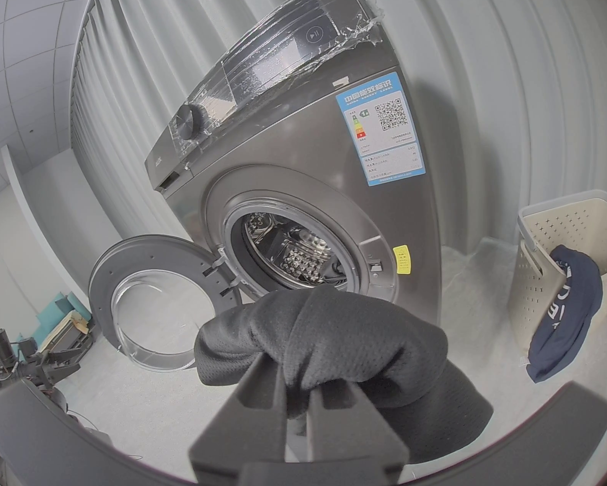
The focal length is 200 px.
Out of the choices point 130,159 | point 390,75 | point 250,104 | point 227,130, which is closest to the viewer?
point 390,75

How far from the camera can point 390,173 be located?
0.686ft

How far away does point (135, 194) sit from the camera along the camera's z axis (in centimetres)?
162.7

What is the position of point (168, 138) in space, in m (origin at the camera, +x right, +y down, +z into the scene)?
(-0.274, -0.210, 0.319)

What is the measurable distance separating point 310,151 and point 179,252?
40.7 centimetres

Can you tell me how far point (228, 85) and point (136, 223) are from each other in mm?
2718

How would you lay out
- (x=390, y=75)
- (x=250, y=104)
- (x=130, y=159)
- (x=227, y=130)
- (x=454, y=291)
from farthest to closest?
(x=130, y=159), (x=454, y=291), (x=227, y=130), (x=250, y=104), (x=390, y=75)

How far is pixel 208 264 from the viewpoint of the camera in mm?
482

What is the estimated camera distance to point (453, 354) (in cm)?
48.9

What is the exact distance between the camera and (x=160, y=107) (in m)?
0.851

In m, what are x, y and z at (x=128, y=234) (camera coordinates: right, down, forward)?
(-2.791, -0.093, 2.499)

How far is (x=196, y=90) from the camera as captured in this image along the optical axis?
9.18 inches

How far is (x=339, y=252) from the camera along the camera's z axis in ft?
1.059

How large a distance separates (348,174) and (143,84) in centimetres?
148.1

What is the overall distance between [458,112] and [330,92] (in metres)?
0.590

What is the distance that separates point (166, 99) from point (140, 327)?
115.5 centimetres

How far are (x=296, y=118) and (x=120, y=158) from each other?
2.218 m

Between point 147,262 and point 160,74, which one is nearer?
point 147,262

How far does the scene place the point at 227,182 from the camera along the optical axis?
0.341 metres

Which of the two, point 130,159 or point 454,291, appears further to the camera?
point 130,159

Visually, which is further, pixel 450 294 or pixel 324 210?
pixel 450 294

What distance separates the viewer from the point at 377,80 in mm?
152

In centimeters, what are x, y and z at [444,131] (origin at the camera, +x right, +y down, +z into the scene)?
(48.7, -36.7, 53.2)
